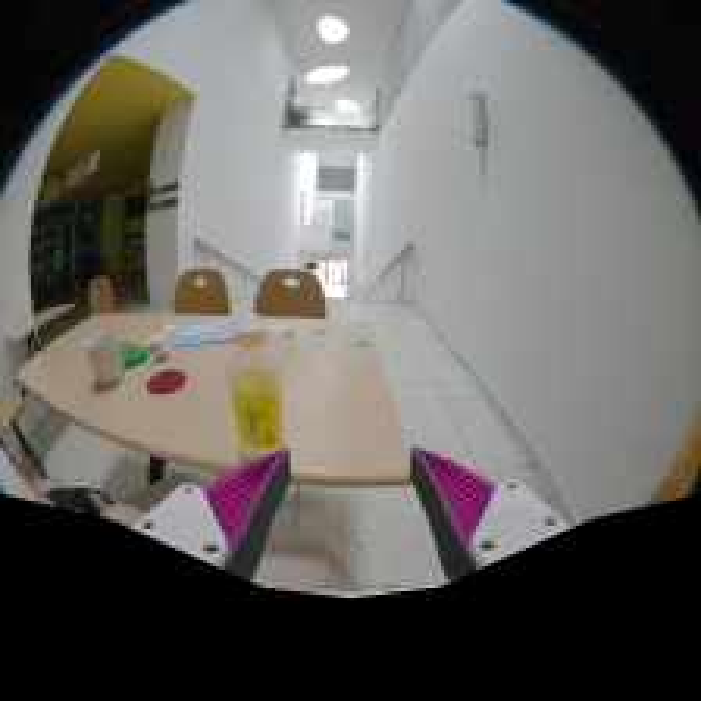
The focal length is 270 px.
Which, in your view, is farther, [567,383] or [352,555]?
[567,383]

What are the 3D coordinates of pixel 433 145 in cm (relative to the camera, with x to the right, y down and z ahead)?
(90.1, -222.9, 226.2)

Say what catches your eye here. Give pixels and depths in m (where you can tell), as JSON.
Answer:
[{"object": "white wall", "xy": [533, 220], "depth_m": 1.160}, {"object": "red round coaster", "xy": [170, 389], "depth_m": 0.422}, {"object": "small pale green cup", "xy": [107, 361]}, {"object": "pale tiled floor", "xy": [439, 377], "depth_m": 2.049}, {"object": "light wooden table", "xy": [330, 424], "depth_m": 0.402}]

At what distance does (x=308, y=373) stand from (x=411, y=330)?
2521mm

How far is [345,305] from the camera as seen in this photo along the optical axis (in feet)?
12.298

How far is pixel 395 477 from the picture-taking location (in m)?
0.316

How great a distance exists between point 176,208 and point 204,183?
23.77 inches

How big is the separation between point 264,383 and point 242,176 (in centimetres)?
463.8

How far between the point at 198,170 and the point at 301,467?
12.743 ft

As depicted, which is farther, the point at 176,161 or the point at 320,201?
the point at 320,201

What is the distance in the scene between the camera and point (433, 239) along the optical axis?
8.612ft

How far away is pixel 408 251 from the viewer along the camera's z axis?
326.9cm

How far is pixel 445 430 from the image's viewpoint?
1498 millimetres

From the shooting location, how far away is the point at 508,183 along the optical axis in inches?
50.96

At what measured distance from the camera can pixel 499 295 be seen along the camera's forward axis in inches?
63.91

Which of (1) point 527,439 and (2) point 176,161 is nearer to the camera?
(1) point 527,439

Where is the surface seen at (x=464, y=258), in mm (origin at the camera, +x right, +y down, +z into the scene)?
(938, -753, 2037)

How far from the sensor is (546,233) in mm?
1079
